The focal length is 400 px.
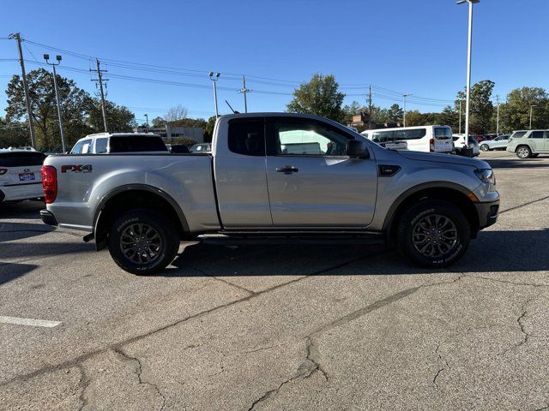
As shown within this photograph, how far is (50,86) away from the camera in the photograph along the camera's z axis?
56750 millimetres

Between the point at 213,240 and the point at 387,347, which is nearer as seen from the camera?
the point at 387,347

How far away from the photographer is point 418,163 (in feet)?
15.5

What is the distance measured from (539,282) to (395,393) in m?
2.73

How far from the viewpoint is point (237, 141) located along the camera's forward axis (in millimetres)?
4859

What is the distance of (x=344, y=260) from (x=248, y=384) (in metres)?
2.88

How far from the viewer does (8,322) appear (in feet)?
12.6

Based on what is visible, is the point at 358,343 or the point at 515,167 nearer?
the point at 358,343

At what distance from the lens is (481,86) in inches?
3031

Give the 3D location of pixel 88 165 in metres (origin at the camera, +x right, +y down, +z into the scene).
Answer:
(-2.25, -0.48, 4.84)

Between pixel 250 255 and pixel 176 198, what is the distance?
1.49m

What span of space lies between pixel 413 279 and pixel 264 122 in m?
2.56

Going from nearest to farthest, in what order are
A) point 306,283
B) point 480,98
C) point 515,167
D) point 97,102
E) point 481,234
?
point 306,283
point 481,234
point 515,167
point 97,102
point 480,98

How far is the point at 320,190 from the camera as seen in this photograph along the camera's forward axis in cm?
472

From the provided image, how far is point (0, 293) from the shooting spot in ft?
15.2

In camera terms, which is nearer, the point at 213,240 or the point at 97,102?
the point at 213,240

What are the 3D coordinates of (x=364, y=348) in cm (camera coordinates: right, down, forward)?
(70, 113, 313)

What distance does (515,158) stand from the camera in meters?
26.2

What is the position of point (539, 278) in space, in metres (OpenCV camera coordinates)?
(2.94, 0.82, 4.44)

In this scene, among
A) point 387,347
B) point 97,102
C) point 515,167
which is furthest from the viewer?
point 97,102

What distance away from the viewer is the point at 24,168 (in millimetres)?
9820

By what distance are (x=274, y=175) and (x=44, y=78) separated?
63011 millimetres

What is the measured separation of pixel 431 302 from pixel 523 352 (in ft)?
3.28
